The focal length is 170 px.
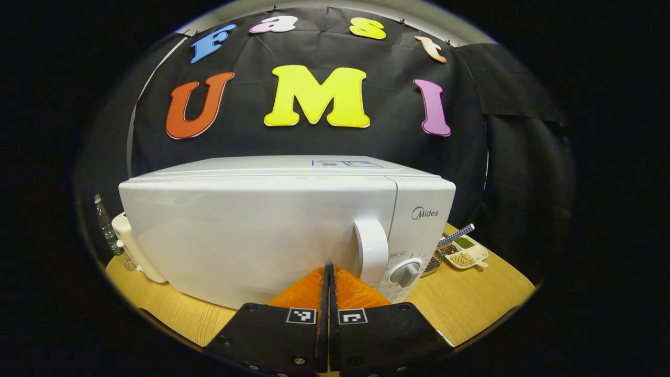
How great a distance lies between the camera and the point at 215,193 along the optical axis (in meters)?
0.102

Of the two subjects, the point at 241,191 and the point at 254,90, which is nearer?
the point at 241,191

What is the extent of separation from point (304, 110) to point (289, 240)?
1.614ft

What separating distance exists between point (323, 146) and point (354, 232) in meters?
0.433

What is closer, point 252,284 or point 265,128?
point 252,284

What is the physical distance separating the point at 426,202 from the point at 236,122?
56.6 centimetres

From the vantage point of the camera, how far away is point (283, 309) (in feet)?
0.207

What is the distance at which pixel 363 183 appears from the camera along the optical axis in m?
0.119

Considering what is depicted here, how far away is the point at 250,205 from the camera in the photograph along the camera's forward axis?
108mm

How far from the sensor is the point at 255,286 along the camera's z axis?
13.0 centimetres

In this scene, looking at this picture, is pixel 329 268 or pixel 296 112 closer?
pixel 329 268

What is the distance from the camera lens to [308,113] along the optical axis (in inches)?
18.83

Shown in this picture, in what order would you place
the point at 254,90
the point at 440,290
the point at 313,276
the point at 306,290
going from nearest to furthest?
1. the point at 306,290
2. the point at 313,276
3. the point at 440,290
4. the point at 254,90

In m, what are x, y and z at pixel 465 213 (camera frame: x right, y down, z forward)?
(0.625, 0.116, 0.596)

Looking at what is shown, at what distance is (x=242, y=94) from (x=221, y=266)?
575mm

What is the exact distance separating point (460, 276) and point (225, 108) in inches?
33.56

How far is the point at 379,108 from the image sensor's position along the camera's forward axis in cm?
50.0

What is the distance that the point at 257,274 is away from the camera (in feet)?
0.413

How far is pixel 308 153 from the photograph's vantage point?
1.652 feet

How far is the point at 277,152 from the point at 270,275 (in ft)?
1.445

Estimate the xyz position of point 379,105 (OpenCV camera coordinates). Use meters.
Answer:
(0.164, -0.341, 0.498)

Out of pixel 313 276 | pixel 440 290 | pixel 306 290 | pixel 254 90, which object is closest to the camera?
pixel 306 290

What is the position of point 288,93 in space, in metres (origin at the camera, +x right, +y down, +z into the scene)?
(-0.145, -0.364, 0.450)
